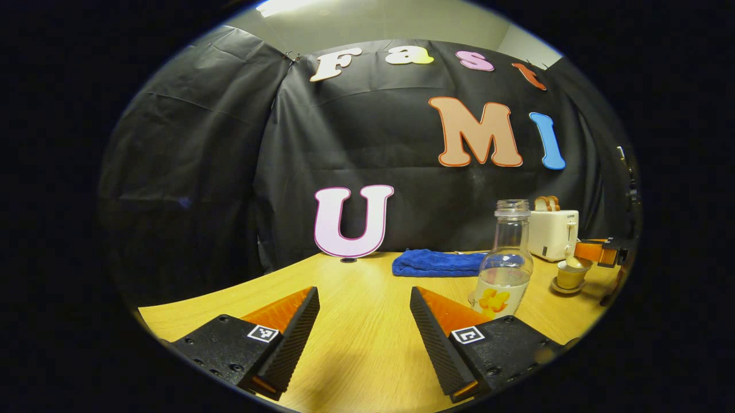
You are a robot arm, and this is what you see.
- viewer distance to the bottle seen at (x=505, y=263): 13 cm.
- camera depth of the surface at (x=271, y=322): 7 cm.
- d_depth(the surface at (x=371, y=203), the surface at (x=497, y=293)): 55 cm.
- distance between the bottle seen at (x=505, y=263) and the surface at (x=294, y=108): 109 cm.
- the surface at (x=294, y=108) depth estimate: 79 cm.
